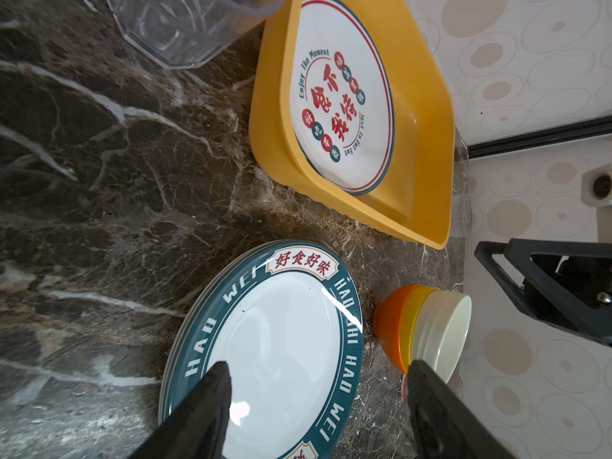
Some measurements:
To hold on to the yellow-orange plastic bin at 404,207 for as long as possible while panning, which way should the camera go, left or right? Format: JSON -> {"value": "right"}
Where would you grab the yellow-orange plastic bin at 404,207, its right or left side, to pull it in toward the middle of the image? Format: JSON -> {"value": "left"}
